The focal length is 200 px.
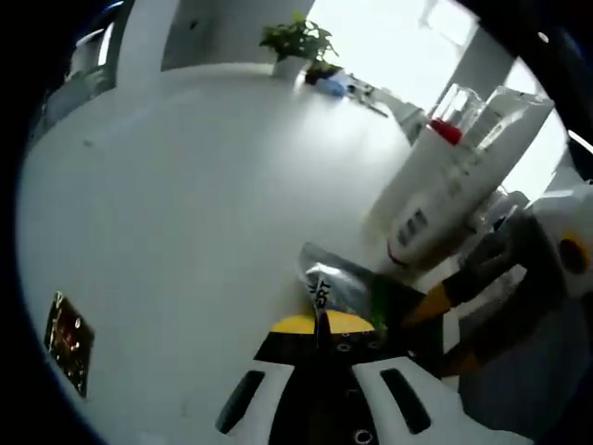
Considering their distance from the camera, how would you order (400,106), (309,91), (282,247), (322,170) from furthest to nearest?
(400,106) → (309,91) → (322,170) → (282,247)

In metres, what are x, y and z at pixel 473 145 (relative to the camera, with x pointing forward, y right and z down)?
(0.079, 0.093, -0.049)

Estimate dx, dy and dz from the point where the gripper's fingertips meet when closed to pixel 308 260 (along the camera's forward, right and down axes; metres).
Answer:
(0.026, -0.003, -0.026)

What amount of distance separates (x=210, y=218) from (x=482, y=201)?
0.19 m

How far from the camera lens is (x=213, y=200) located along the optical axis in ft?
0.51

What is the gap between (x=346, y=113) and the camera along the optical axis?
530 mm

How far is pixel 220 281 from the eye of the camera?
0.378 feet

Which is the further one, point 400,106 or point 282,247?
point 400,106

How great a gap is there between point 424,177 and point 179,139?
279 mm

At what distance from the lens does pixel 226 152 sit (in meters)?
0.20

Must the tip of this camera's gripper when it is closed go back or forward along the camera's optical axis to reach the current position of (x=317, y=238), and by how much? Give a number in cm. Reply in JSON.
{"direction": "forward", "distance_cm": 4.3}

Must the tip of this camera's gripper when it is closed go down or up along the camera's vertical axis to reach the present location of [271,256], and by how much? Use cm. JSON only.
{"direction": "up", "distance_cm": 3.0}

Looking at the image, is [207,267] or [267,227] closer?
[207,267]

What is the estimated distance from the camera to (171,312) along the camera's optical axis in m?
0.09

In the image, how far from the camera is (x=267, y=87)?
49.2 centimetres

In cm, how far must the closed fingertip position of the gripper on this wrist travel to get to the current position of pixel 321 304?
0.8

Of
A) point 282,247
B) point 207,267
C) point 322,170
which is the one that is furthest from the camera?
point 322,170

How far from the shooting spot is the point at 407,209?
0.422ft

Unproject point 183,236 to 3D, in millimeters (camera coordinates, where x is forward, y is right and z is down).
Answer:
(123, -98, 6)

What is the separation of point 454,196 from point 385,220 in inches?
3.22

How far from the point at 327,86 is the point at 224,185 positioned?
0.78 m

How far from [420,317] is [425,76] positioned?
7.832ft

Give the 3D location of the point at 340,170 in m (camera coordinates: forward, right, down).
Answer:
(0.261, 0.034, -0.080)

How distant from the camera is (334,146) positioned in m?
0.31

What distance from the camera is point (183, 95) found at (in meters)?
0.30

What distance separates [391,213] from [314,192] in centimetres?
8.4

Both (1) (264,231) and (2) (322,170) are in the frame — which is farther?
(2) (322,170)
